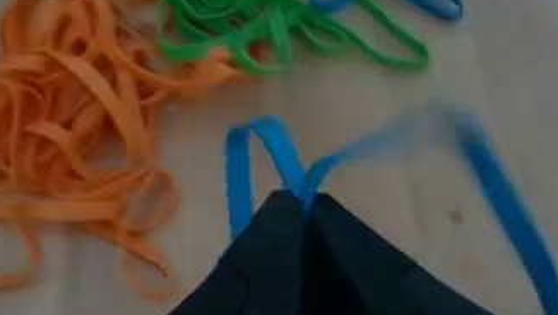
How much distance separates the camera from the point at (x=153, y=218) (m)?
approximately 0.200 meters

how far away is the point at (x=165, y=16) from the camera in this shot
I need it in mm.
approximately 232 millimeters

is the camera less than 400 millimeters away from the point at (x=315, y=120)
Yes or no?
yes

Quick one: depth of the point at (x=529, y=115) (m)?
approximately 0.231 meters

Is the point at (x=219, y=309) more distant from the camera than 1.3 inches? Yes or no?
yes

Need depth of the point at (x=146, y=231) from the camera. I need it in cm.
approximately 19.8 centimeters

